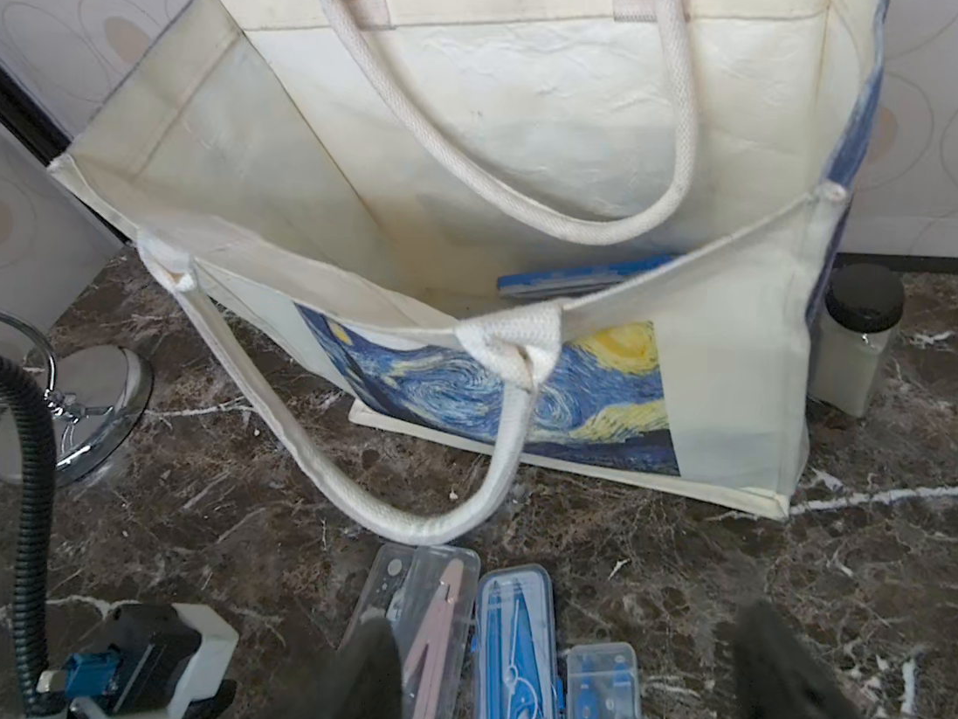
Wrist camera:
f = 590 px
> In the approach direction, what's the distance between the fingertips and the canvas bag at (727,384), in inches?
Approximately 6.5 inches
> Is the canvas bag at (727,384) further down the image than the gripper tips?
No
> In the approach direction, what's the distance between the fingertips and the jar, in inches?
Approximately 10.2 inches
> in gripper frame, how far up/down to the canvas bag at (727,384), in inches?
Down 2.5 inches
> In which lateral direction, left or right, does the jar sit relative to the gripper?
Right
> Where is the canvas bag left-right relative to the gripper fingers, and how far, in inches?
Right 2.9 inches
